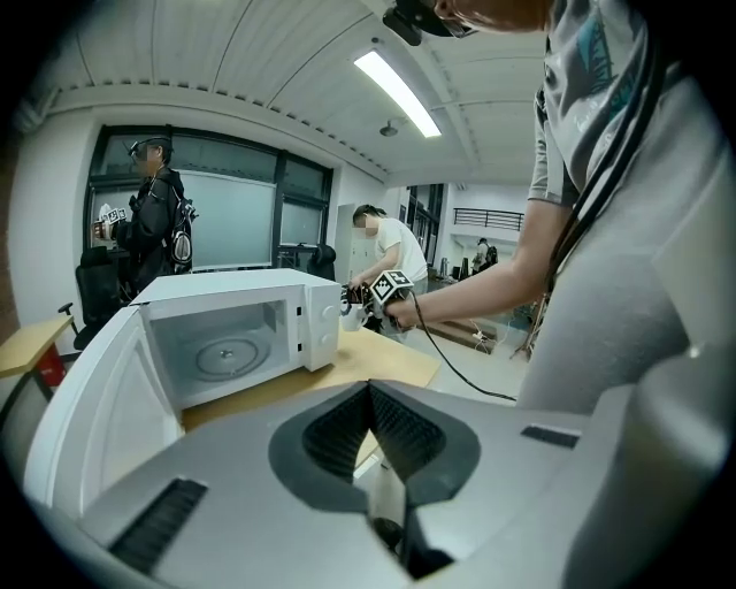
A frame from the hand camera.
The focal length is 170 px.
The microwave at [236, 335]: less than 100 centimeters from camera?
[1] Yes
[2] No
[1]
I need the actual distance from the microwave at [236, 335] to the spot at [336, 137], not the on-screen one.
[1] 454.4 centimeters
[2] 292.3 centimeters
[2]
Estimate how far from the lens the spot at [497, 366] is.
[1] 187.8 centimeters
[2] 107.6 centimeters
[1]
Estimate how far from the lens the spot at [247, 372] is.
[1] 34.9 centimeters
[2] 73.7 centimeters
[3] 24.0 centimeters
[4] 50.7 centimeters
[1]
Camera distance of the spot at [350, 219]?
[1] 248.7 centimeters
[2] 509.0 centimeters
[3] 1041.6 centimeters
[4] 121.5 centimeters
[1]
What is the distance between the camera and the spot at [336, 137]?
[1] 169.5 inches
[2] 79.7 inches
[2]
